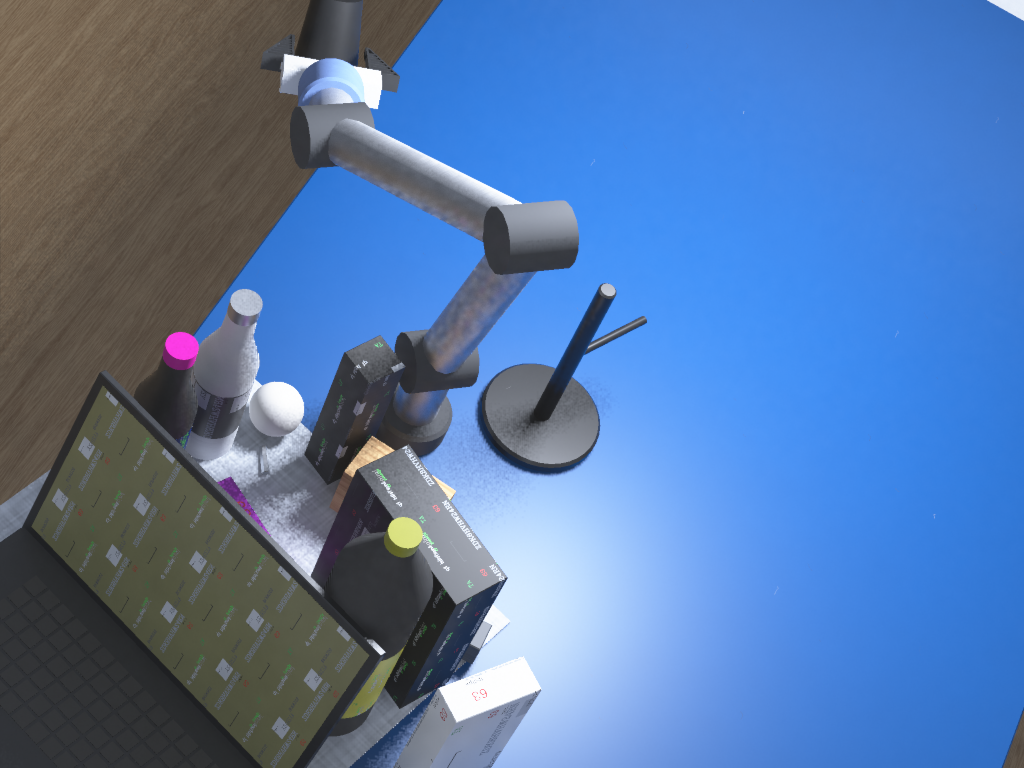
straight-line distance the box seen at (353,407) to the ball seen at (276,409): 0.4 ft.
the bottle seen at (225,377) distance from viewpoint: 7.2 ft.
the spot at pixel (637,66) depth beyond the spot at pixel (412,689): 1.9 ft.
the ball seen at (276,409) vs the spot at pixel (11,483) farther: The spot at pixel (11,483).
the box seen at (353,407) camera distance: 7.3 ft.
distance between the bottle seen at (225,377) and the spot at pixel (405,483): 0.7 ft.
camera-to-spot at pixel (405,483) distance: 6.9 ft.
